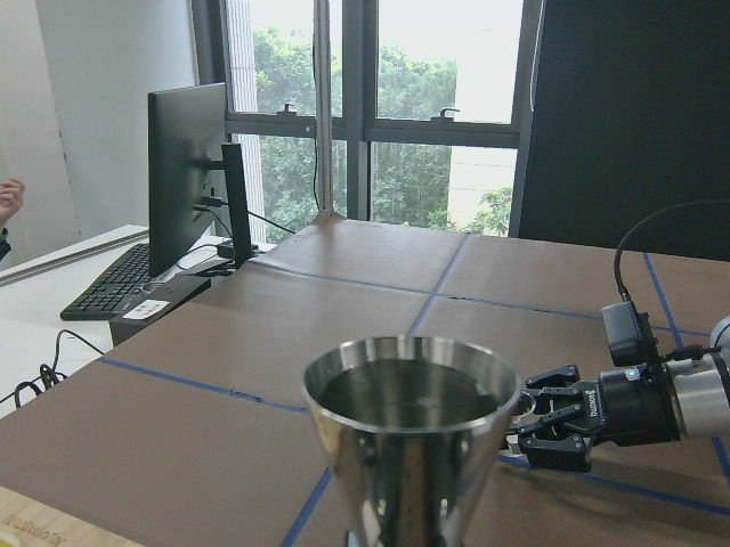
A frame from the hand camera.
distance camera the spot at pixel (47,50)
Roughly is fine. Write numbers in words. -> one thousand nine hundred sixty-two millimetres
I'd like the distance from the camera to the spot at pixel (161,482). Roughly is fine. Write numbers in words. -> five hundred forty-one millimetres
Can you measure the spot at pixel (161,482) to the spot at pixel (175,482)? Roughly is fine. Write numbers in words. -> fourteen millimetres
